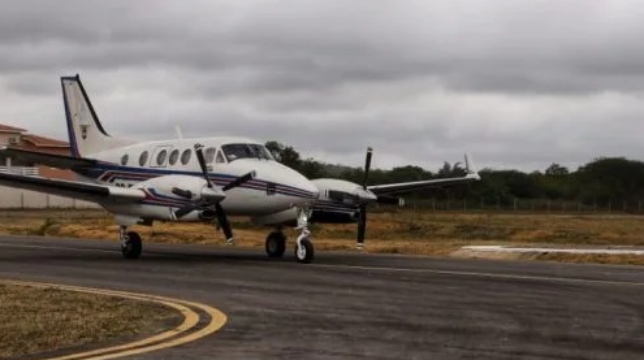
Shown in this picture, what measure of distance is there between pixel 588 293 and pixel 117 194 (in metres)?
15.6

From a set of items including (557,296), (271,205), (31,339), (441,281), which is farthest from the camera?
(271,205)

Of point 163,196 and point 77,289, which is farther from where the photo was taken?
point 163,196

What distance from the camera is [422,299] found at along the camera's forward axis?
19.2 meters

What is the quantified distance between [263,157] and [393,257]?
5716 mm

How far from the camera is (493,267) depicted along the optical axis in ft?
95.1

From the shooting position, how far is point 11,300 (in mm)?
18738

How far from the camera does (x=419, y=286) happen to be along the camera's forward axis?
2205 centimetres

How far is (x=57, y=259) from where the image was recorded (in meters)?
31.6

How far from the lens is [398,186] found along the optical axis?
35.2m

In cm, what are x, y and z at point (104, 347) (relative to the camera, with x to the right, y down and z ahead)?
(-259, 203, 1337)

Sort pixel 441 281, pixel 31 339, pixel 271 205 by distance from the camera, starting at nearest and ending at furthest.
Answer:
pixel 31 339, pixel 441 281, pixel 271 205

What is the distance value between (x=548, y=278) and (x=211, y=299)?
8.50 m

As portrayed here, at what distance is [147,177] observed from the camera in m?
32.2

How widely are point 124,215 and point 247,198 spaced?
420 centimetres

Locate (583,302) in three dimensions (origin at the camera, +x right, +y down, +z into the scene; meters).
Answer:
(4.57, 2.14, 18.62)

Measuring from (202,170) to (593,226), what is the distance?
29398mm

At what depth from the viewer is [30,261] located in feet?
98.9

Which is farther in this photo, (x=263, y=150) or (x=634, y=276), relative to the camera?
(x=263, y=150)

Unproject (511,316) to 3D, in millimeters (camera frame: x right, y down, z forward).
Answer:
(2907, 2094, 16403)

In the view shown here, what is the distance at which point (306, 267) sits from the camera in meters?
28.3

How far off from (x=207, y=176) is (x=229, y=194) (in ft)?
3.03
